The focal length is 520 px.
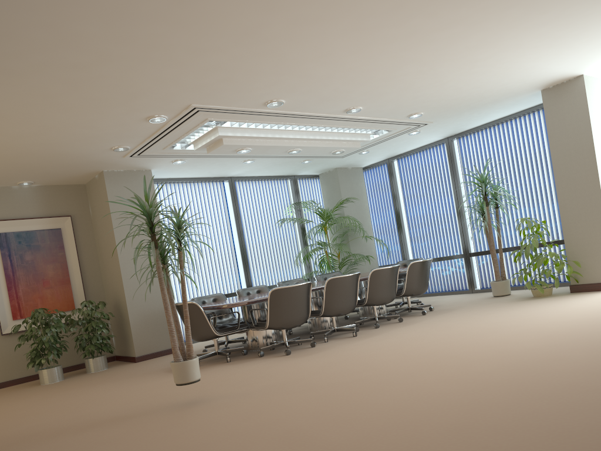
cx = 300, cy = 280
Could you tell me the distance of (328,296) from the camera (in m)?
6.87

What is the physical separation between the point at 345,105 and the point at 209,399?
13.8 ft

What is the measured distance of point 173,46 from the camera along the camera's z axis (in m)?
4.33

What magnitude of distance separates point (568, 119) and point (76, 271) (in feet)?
26.0

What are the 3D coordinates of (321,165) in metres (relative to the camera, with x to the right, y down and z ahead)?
(0.44, -2.37, 10.69)

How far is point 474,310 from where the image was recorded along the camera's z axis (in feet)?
24.8

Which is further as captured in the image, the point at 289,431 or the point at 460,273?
the point at 460,273

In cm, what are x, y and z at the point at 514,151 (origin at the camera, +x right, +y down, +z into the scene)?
(375, -226, 907)

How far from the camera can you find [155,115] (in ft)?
19.5

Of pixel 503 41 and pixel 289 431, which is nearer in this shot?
pixel 289 431

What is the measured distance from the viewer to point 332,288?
6838mm

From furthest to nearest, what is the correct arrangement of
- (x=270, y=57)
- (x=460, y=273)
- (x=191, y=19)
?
(x=460, y=273)
(x=270, y=57)
(x=191, y=19)

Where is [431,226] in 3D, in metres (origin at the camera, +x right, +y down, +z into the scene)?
(2.72, -1.11, 10.71)

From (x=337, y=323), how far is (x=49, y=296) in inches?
181

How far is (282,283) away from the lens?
357 inches

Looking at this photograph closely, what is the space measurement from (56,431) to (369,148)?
7.38 meters

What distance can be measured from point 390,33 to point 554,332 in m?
3.27

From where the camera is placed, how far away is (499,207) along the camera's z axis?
9.47m

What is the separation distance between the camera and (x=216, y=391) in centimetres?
498

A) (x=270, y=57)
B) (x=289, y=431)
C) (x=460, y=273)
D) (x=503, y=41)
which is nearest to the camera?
(x=289, y=431)

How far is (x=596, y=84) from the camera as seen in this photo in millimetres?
7439

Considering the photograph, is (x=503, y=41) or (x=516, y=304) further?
(x=516, y=304)

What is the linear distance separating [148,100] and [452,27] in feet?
10.2
